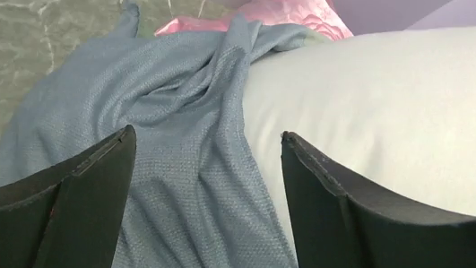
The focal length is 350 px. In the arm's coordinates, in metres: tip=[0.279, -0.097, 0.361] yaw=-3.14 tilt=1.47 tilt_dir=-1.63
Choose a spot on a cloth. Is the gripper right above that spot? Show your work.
Cloth: pixel (190, 97)
Going straight down, the gripper lands at: (42, 248)
Offset right in the image ≈ 0.048 m
Offset up in the image ≈ 0.096 m
Image right, in the arm's axes = (cos(yaw), sin(yaw)) = (cos(-3.14), sin(-3.14)) = (-1.000, -0.002)
Image up, in the arm's axes = (-sin(yaw), cos(yaw)) = (0.002, -1.000)
Move = offset right × image right + offset up × image up = 0.048 × (-1.000, -0.002) + 0.096 × (0.002, -1.000) = (-0.048, -0.096) m
Target = tip + move = (0.279, -0.097) + (-0.048, -0.096) = (0.231, -0.193) m
Distance to move = √((-0.048)² + (-0.096)²) = 0.107 m
Lined up (within 0.02 m)? 0.107 ≥ 0.02, so no
